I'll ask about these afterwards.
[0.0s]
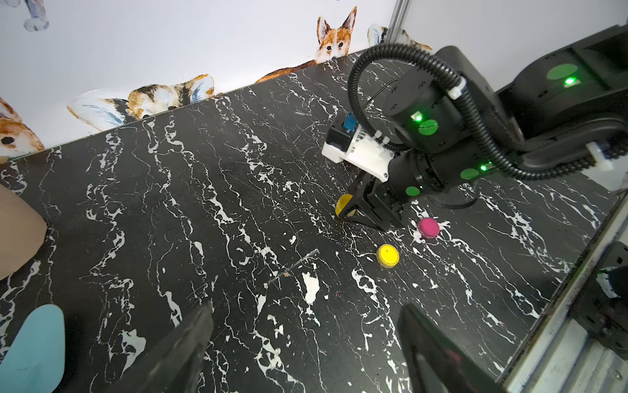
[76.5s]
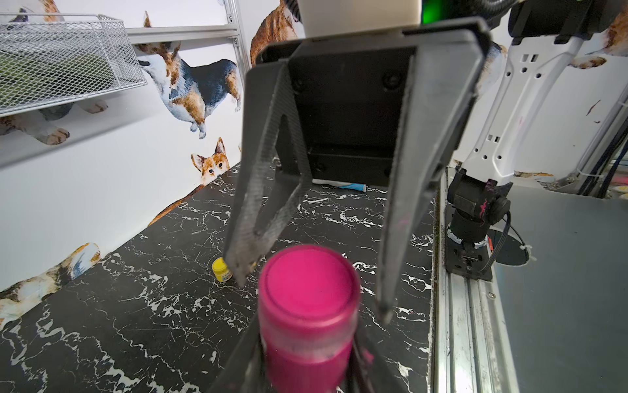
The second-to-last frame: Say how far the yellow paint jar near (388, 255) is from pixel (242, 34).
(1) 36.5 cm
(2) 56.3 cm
(2) 56.3 cm

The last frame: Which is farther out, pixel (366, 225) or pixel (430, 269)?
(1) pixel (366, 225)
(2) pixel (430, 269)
(1) pixel (366, 225)

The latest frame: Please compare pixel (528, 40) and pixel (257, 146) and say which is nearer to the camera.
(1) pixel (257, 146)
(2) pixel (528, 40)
(1) pixel (257, 146)

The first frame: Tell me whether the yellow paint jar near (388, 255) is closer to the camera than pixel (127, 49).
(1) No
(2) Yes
(2) Yes

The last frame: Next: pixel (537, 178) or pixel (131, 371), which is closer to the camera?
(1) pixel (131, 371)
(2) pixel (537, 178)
(1) pixel (131, 371)

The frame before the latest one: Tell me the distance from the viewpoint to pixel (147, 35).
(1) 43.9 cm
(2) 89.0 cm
(1) 43.9 cm

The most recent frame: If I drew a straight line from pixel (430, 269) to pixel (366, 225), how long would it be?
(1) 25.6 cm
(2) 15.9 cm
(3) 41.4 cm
(2) 15.9 cm

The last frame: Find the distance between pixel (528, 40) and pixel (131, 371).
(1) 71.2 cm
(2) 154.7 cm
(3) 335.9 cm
(1) 71.2 cm

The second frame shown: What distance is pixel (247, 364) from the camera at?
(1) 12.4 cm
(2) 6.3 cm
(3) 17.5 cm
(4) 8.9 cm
(2) 6.3 cm

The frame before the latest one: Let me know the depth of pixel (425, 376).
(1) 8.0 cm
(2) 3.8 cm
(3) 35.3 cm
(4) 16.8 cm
(1) 8.0 cm

